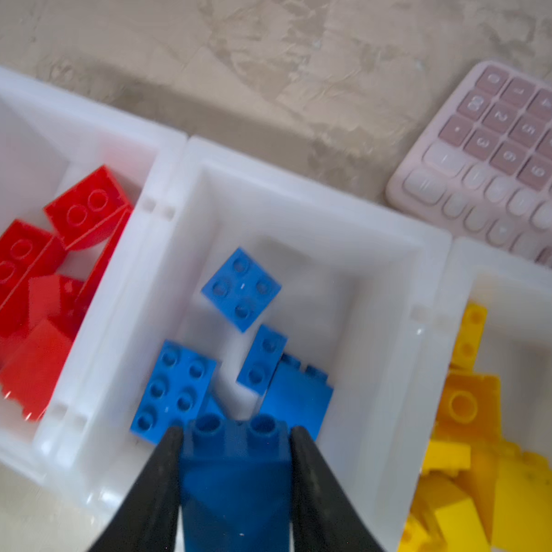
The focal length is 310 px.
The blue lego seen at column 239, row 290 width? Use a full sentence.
The blue lego seen at column 239, row 290 measures 1.2 inches across.
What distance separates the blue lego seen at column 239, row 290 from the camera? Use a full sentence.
Relative to the camera, the blue lego seen at column 239, row 290 sits at a depth of 6.5 inches.
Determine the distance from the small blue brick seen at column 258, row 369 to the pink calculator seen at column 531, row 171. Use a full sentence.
Going straight from the small blue brick seen at column 258, row 369 to the pink calculator seen at column 531, row 171 covers 7.8 inches.
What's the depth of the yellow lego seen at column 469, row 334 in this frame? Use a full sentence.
The range from the camera to the yellow lego seen at column 469, row 334 is 6.2 inches.
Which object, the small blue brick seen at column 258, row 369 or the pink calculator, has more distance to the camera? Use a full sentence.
Comparing the small blue brick seen at column 258, row 369 with the pink calculator, the object at greater depth is the pink calculator.
